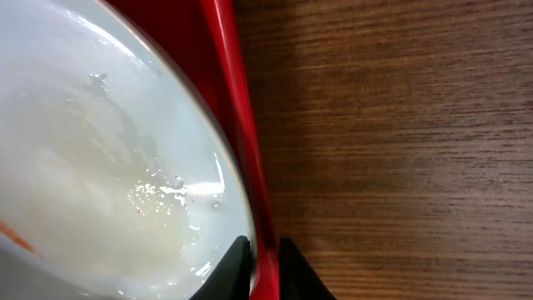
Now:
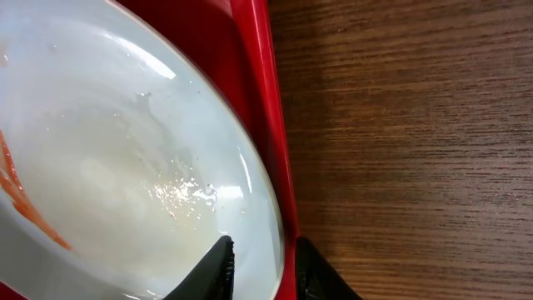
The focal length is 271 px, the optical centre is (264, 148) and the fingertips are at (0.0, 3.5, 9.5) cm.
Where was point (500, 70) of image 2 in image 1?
[485, 42]
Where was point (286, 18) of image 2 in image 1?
out of view
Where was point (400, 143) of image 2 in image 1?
[380, 126]
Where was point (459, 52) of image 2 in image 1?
[442, 22]
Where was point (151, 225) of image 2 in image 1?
[118, 222]
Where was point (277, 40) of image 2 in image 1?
[243, 11]
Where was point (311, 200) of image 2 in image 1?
[288, 191]
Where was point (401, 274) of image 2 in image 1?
[384, 267]
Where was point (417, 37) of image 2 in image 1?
[397, 5]
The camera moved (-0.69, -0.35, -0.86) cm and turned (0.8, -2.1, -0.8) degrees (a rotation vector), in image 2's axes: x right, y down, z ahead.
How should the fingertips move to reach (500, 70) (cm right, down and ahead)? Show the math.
In image 1: (485, 42)
Lens distortion: small
Without the rotation = (485, 42) rotated by (-0.8, 2.1, 0.8) degrees = (502, 46)
Disparity in y = 46 - 70 = -24 px
Pixels from centre = 46 - 148 = -102 px
Depth = (focal length * move down - pixels from centre * move ahead) / disparity = (271 * (-0.35) - (-102) * (-0.86)) / (-24) = (-94.85 - 87.72) / (-24) = -182.57 / (-24) = 7.6 cm
Right of the camera = (x - centre x) * depth / focal length = (500 - 264) * 7.6 / 271 = 6.6 cm
Down from the camera = (y - centre y) * depth / focal length = (70 - 148) * 7.6 / 271 = -2.2 cm
Offset = (right, down, depth) - fingertips = (6.6, -2.2, 7.6) - (0.0, 3.5, 9.5) = (6.6, -5.7, -1.9) cm
If I closed now, would that point be between the fingertips? no
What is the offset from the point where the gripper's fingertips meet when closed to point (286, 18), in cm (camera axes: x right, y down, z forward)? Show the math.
In image 1: out of view, so can't triangulate
Depth by eye ~ 8.4 cm
Right of the camera = (x - centre x) * depth / focal length = (286 - 264) * 8.4 / 271 = 0.7 cm
Down from the camera = (y - centre y) * depth / focal length = (18 - 148) * 8.4 / 271 = -4.0 cm
Offset = (right, down, depth) - fingertips = (0.7, -4.0, 8.4) - (0.0, 3.5, 9.5) = (0.7, -7.5, -1.1) cm
If I closed now, would that point be between the fingertips? no
